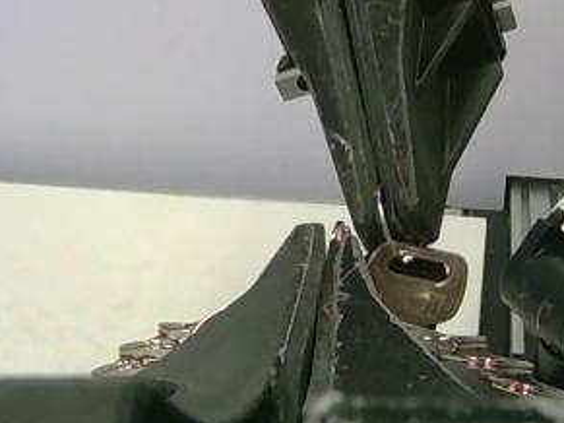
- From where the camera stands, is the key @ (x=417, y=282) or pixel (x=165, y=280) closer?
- the key @ (x=417, y=282)
